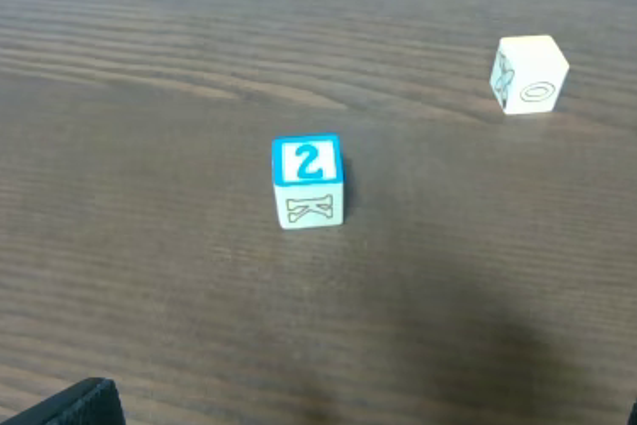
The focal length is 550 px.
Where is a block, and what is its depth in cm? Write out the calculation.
Position in the image: (530, 67)
Edges: (529, 36), (529, 113)
Span in the image = 113 - 36 = 77 px
Actual span ≈ 4.1 cm
Distance = focal length × actual span / span in the image = 550 × 4.1 / 77 = 29.3 cm
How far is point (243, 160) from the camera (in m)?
0.281
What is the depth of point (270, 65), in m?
0.329
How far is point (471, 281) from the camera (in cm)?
24.3
